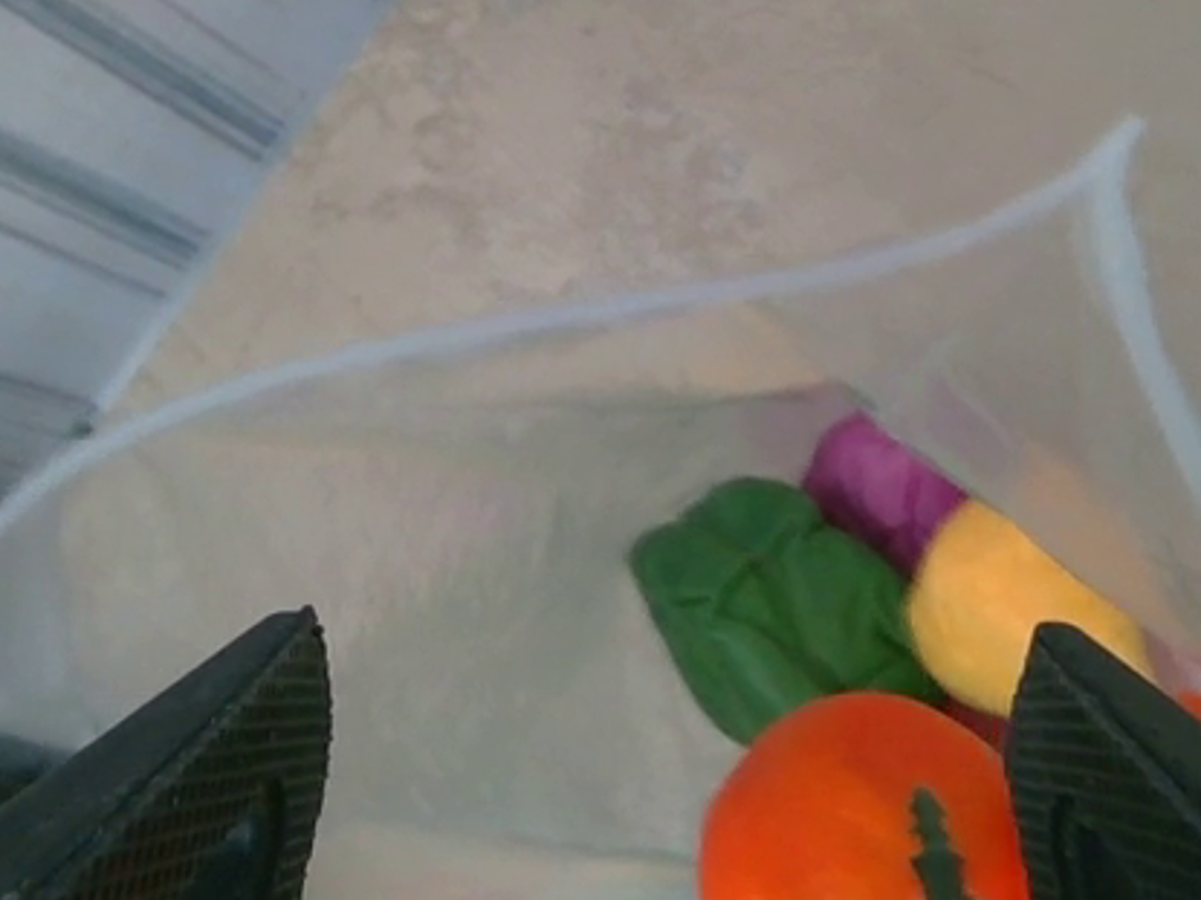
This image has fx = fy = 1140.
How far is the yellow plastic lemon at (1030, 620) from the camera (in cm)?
27.6
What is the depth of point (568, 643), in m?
0.422
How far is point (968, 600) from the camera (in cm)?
26.8
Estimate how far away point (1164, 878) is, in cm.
7.0
